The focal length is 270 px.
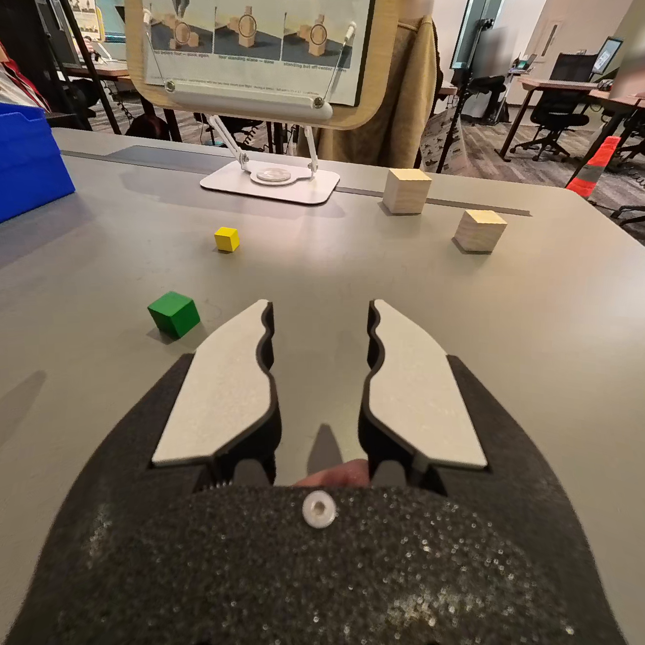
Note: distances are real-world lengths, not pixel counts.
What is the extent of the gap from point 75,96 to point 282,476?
3.045 meters

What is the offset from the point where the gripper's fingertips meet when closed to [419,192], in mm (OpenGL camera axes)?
(147, 188, -267)

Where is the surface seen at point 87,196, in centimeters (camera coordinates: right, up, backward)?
(-36.1, 19.3, -41.5)

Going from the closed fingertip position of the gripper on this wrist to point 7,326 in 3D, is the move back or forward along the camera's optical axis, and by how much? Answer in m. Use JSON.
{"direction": "forward", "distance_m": 0.086}

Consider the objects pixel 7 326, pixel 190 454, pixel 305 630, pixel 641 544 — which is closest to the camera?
pixel 305 630

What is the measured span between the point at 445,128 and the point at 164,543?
2547mm

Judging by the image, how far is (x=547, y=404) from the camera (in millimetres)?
203

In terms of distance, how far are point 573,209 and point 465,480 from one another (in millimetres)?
641

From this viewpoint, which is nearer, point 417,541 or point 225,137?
point 417,541

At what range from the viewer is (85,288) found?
268 millimetres

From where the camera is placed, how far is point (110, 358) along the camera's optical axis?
0.696 ft

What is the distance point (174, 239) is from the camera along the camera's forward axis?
342mm

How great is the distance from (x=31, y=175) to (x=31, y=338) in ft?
0.965

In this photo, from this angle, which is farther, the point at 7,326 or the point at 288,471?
the point at 7,326

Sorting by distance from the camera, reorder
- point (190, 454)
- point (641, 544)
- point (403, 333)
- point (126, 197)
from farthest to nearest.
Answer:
point (126, 197) → point (641, 544) → point (403, 333) → point (190, 454)

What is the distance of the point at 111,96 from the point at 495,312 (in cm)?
485.6

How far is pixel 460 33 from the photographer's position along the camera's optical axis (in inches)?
48.94

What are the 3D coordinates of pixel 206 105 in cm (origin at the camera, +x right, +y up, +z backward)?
(-15.2, 28.5, -35.5)

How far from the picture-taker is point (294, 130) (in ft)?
8.359

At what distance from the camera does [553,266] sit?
1.124ft

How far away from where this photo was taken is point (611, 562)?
0.459 feet

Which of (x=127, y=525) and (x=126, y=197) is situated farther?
(x=126, y=197)

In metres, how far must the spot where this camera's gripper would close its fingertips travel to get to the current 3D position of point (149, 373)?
0.152

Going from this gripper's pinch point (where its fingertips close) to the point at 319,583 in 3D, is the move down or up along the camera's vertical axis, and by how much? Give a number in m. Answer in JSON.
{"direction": "down", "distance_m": 0.049}

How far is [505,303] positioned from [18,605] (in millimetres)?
395

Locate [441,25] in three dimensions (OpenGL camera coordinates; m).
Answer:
(1.838, 4.593, -4.187)

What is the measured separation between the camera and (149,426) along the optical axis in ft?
0.222
